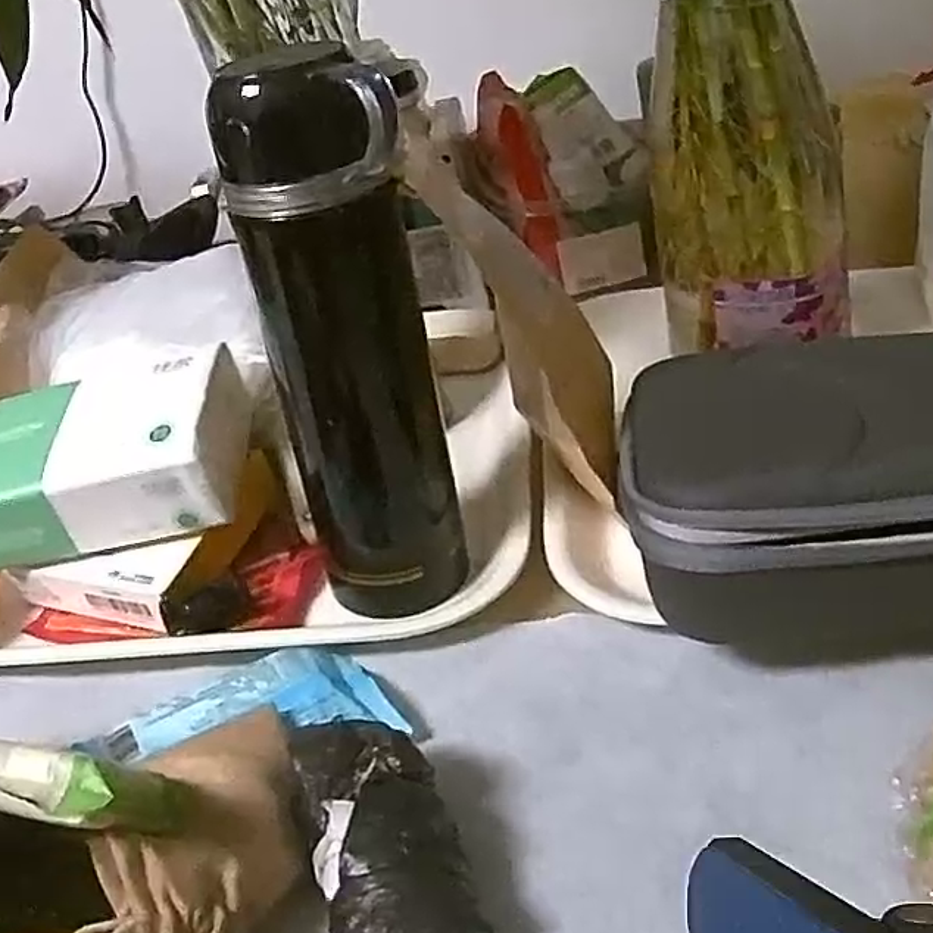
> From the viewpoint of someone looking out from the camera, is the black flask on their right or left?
left
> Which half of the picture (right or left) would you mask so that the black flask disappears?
left
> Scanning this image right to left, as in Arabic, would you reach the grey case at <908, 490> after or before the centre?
before
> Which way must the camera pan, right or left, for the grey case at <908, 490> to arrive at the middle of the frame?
right
